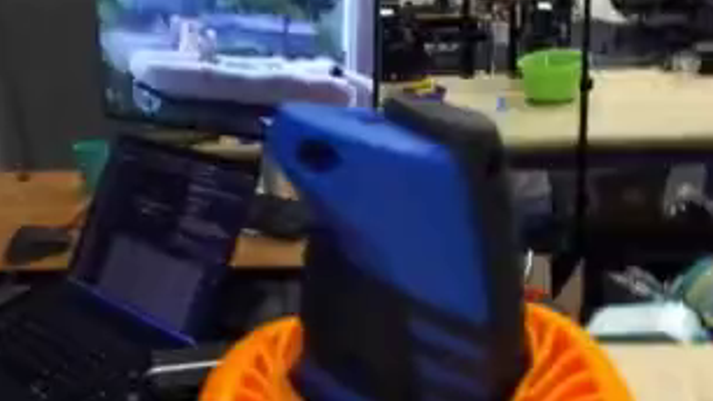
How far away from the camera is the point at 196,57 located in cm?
163.5

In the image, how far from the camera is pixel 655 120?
2.291m

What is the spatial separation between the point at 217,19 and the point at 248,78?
0.379 ft

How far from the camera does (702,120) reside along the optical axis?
7.420 ft

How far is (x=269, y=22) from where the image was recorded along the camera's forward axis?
60.38 inches

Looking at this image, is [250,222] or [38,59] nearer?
[250,222]

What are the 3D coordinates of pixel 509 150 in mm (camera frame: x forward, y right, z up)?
(2205, 395, 128)

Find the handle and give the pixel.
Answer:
(408, 308)

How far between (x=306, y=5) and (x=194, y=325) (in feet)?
2.410

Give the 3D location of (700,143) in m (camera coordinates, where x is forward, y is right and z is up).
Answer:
(2.132, 0.866, 0.144)

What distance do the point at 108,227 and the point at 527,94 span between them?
173.2 cm

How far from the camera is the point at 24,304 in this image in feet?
3.553

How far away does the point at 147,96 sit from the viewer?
172.4cm

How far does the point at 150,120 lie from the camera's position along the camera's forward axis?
1.737 metres

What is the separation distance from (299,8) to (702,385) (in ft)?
3.160

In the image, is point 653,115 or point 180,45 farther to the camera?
point 653,115

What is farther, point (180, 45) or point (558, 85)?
point (558, 85)

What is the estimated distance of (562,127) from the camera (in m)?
2.274
